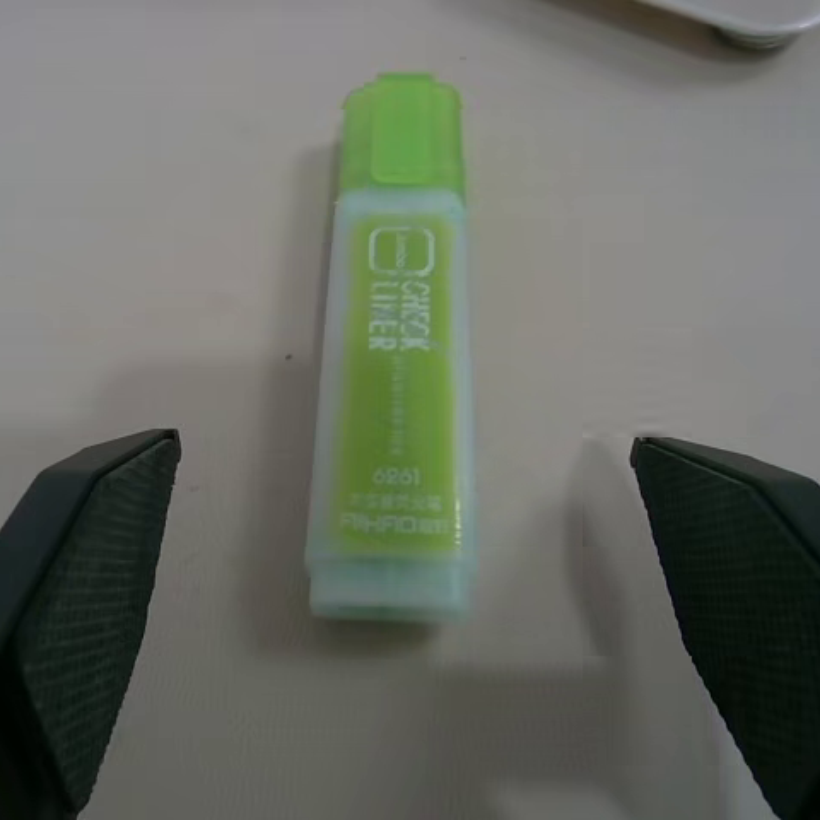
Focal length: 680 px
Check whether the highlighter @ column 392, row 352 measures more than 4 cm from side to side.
Nope.
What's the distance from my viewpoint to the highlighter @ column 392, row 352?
Maybe 10 cm.
